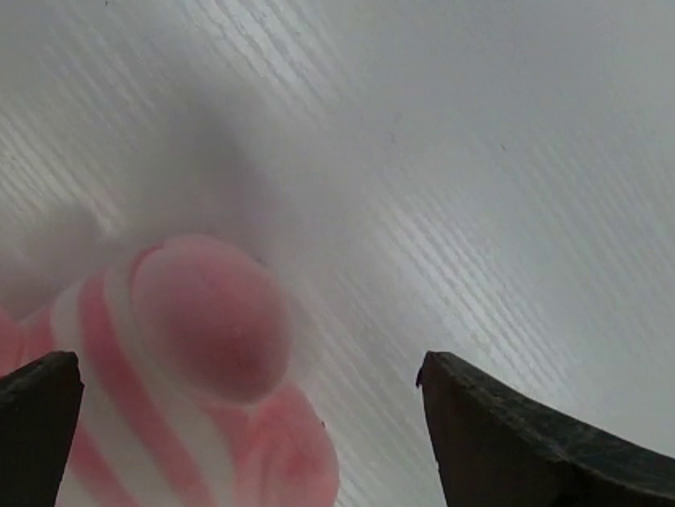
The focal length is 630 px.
**In the left-right direction, how far is the pink toy from the fingers? Tell me briefly.**
Probably 1.5 cm to the left.

